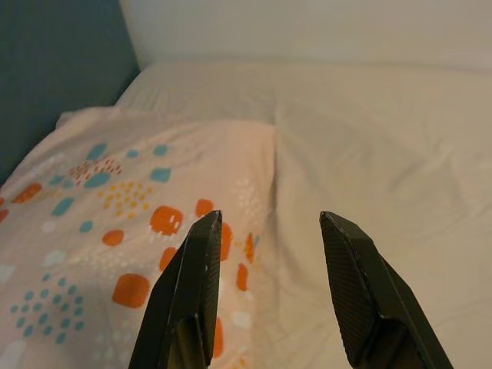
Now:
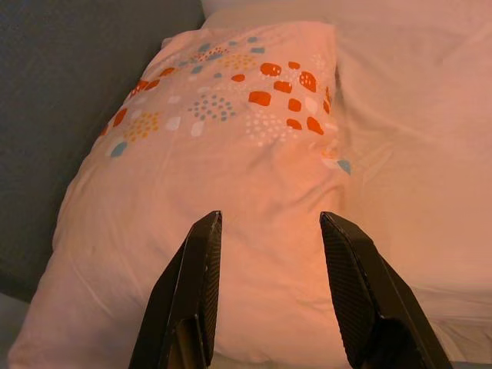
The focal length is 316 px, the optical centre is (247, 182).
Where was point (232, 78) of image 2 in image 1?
[104, 236]
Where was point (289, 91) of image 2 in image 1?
hidden
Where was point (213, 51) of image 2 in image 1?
[101, 166]
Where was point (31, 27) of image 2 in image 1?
out of view
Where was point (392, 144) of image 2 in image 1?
[328, 312]
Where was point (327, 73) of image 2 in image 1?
[254, 207]
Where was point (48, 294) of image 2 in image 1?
out of view
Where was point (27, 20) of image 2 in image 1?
out of view
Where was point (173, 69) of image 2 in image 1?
[38, 190]
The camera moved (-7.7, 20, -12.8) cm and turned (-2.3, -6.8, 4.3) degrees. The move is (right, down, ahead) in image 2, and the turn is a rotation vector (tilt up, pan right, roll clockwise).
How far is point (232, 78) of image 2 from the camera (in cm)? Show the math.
In image 1: (104, 236)
Lens distortion: small
Corrected for the turn = (104, 236) rotated by (2.3, 6.8, -4.3) degrees = (151, 230)
Shift in y = 230 - 78 = 152 px
Pixels from centre = 230 - 182 = 48 px
Depth = (focal length × move down - pixels from centre × move ahead) / shift = (316 × 20 - 48 × (-12.8)) / 152 = (6320 - (-614.4)) / 152 = 6934.4 / 152 = 45.6 cm
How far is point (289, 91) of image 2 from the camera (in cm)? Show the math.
In image 1: hidden, so can't triangulate
Depth by eye ≈ 43.3 cm
